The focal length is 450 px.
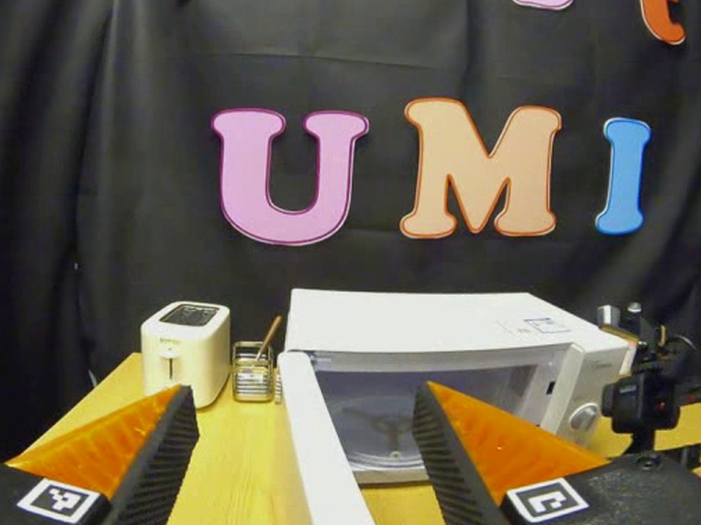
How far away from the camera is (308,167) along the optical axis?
2.710ft

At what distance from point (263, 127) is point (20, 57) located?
0.495m

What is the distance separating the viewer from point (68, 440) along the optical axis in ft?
0.316

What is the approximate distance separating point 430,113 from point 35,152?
76.2 cm

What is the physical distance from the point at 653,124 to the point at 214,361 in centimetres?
109.2

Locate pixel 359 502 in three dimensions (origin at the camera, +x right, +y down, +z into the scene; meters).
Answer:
(0.009, 0.156, 0.218)

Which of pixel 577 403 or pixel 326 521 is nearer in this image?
pixel 326 521

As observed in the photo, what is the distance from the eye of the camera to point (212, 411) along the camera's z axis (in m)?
0.640

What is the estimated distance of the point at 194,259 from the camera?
0.847 m

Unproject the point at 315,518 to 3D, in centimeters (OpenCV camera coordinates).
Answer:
(-1.4, 15.8, 20.1)

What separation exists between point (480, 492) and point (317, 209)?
773 millimetres

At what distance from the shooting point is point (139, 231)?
82.4 cm

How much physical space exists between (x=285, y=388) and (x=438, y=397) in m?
0.233

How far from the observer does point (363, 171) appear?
0.825 m

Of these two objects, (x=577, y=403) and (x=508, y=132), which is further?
(x=508, y=132)

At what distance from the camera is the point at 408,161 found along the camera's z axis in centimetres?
82.5

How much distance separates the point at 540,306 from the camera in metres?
0.596

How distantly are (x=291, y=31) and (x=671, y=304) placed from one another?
1.161 m

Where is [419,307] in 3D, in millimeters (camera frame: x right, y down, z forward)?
(93, 71, 593)

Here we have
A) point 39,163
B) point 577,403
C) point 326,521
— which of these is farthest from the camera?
point 39,163

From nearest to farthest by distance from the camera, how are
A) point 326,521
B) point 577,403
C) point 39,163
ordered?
1. point 326,521
2. point 577,403
3. point 39,163

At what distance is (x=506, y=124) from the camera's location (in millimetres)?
822

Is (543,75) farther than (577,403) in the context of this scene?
Yes
